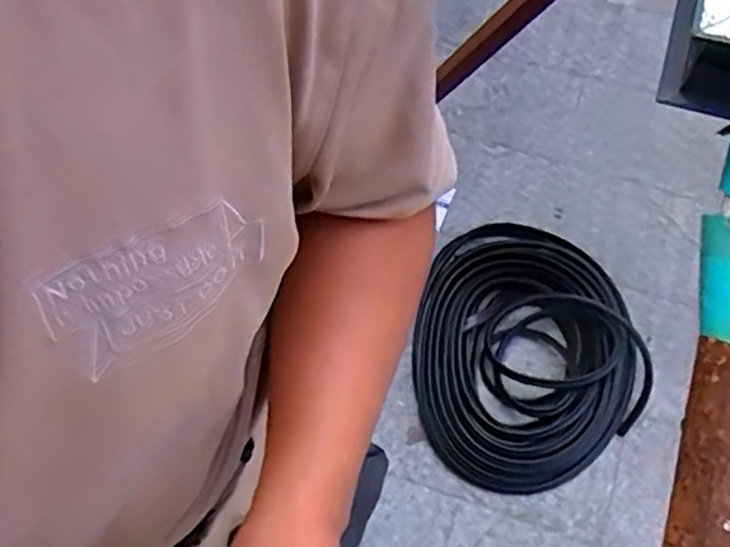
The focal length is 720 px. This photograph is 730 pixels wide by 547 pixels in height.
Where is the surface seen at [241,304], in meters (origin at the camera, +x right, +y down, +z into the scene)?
(-0.056, 0.014, 0.322)

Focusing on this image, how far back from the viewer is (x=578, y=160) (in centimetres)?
188.0

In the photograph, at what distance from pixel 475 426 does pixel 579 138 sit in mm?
859

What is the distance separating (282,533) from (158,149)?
19.2 cm

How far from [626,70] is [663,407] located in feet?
3.135

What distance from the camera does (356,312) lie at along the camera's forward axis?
41.9cm

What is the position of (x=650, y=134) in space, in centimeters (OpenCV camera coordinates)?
(75.1, -36.6, 188.1)

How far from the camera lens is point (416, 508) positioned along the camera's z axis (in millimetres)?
1514

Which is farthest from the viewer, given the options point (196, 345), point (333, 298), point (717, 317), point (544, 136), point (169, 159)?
point (544, 136)

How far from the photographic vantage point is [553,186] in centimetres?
185.1

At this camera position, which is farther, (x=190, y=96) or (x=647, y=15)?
(x=647, y=15)

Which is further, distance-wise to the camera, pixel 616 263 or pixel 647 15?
pixel 647 15

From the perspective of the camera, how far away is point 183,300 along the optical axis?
28.6 centimetres

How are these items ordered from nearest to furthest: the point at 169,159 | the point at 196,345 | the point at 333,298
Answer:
the point at 169,159
the point at 196,345
the point at 333,298

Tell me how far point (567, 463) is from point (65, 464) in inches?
52.98

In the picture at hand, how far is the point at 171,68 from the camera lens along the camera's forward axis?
0.234 metres

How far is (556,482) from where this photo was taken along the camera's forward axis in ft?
4.912

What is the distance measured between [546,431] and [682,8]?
42.78 inches

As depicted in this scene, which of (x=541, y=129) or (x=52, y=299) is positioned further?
(x=541, y=129)

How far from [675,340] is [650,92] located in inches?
28.56

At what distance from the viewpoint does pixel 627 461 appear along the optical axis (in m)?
1.539

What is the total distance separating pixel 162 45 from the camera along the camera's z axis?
0.749ft

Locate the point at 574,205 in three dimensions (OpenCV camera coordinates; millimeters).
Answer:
(534, -174, 1825)
